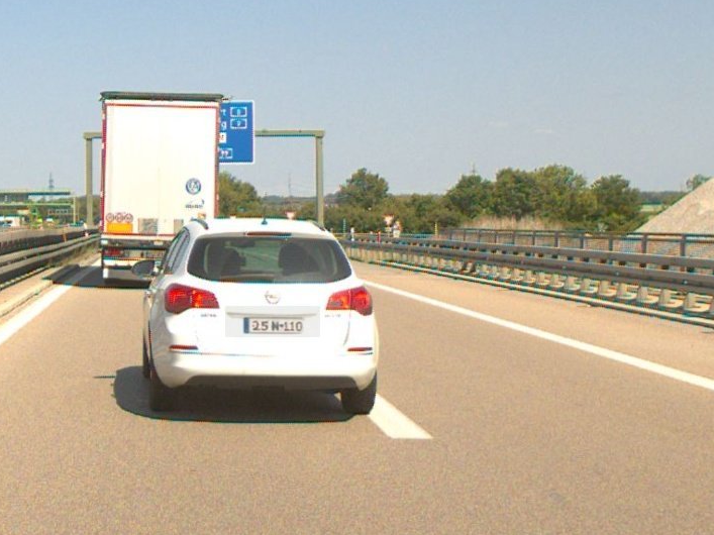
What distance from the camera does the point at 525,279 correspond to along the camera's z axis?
1572 inches

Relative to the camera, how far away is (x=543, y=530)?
27.4 ft

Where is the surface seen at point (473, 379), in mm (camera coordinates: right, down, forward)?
(1101, 1022, 16022)

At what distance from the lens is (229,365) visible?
1132cm

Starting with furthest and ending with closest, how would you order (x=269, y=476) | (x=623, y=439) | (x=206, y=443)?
(x=623, y=439) → (x=206, y=443) → (x=269, y=476)

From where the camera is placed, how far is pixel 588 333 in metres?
22.9

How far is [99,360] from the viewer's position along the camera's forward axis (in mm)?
17079

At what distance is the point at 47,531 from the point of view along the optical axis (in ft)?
25.7

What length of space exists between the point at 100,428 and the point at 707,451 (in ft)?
13.7

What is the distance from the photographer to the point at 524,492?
946 cm

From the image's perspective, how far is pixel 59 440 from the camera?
10.9 m

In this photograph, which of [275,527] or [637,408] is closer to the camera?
[275,527]

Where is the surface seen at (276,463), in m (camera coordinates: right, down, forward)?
(-0.51, 1.17, 10.24)

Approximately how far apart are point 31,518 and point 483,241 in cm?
3779

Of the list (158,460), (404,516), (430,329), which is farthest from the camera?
(430,329)

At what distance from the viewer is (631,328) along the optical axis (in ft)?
79.2

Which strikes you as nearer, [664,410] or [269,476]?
[269,476]

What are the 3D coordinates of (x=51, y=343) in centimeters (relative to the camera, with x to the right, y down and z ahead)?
(-361, 86, 1908)

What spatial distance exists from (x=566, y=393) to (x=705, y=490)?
199 inches

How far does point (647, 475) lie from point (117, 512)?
341 cm

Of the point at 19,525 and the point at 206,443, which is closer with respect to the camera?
the point at 19,525

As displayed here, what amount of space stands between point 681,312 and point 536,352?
320 inches

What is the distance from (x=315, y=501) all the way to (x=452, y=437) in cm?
296
